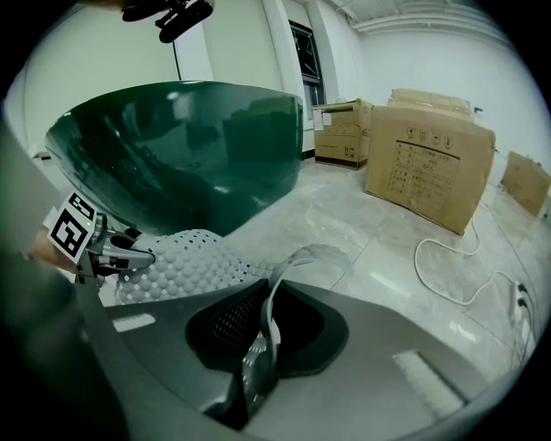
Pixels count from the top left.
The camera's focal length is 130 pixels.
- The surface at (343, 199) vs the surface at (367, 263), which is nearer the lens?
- the surface at (367, 263)
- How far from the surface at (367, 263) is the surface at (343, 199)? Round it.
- 0.38 meters
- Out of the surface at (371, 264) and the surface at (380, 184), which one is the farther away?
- the surface at (380, 184)
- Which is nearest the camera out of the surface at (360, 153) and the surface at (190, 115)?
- the surface at (190, 115)
